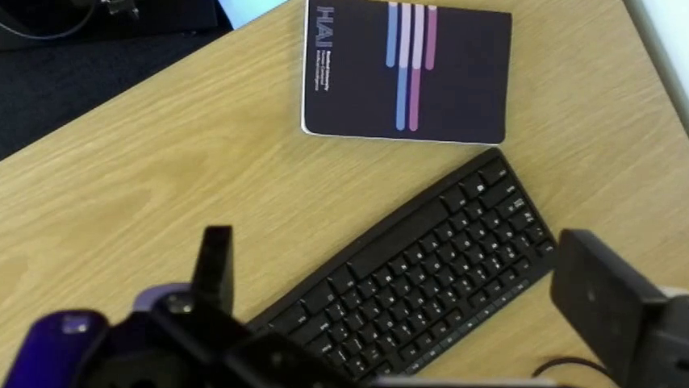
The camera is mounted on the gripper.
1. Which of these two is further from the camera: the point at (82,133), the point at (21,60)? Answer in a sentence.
Given the point at (82,133) and the point at (21,60), the farther one from the lens is the point at (21,60).
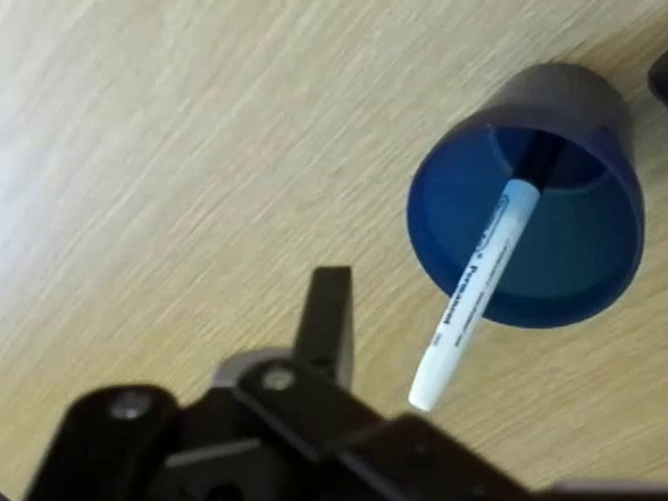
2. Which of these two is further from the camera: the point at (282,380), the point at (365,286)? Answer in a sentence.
Given the point at (282,380) and the point at (365,286), the farther one from the lens is the point at (365,286).
